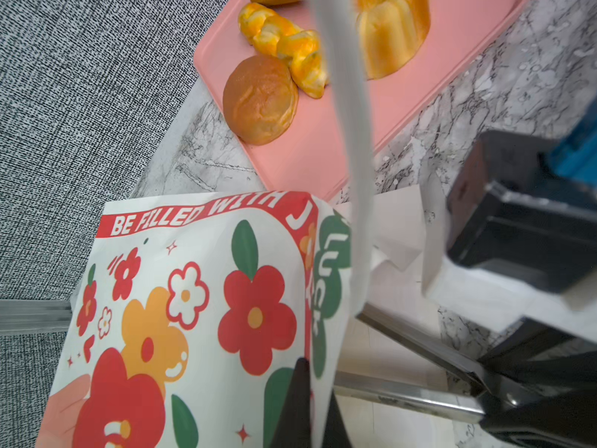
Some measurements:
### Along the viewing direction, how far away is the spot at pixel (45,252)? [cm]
approximately 46.7 centimeters

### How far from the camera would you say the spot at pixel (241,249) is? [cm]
approximately 14.4 centimeters

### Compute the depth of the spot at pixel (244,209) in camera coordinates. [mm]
approximately 153 millimeters

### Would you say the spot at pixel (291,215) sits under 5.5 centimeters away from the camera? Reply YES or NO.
NO

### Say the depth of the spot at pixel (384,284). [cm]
approximately 19.8 centimeters

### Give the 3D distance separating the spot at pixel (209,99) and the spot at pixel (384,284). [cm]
approximately 36.7 centimeters

